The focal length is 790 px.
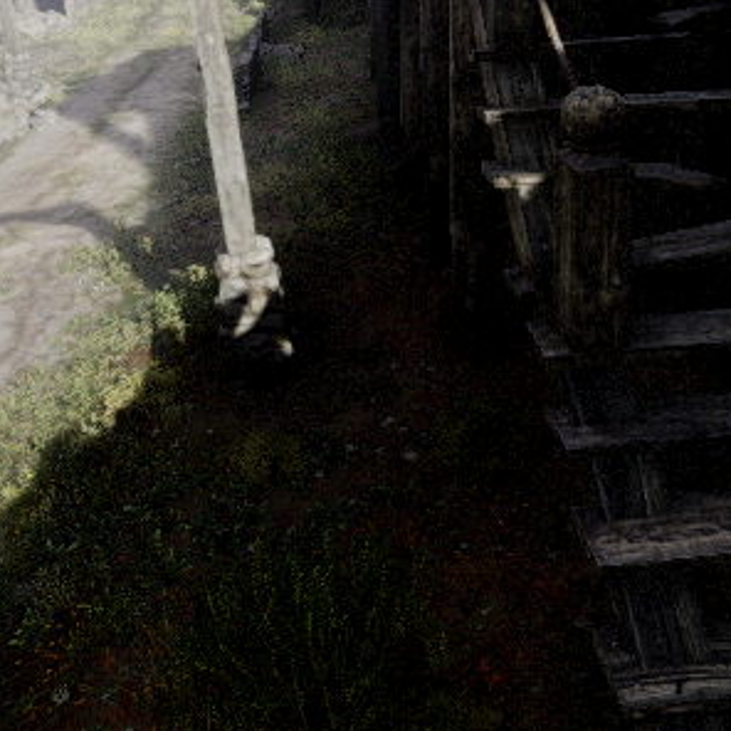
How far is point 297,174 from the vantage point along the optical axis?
41.7 ft

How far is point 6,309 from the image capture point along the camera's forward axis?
966 centimetres

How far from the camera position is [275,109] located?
16.7 meters

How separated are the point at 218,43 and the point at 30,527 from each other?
4278 millimetres

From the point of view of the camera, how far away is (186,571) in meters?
6.00

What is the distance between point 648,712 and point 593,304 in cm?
174

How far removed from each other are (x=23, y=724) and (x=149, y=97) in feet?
52.3

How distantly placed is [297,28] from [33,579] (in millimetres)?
21648

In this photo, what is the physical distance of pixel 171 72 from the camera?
2016 centimetres

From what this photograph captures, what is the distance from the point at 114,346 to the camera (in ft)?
29.0

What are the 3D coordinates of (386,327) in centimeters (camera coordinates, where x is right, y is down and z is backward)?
(22, -49, -871)

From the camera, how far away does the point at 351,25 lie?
23450mm

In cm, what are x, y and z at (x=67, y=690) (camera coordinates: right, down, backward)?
(-183, 191, -529)

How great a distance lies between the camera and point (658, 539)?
3845mm

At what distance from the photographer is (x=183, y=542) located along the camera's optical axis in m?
6.32

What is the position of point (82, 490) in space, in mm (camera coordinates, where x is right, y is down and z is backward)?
(-2390, 971, -6944)

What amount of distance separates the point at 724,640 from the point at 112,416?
559 cm

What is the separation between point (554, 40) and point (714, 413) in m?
2.12
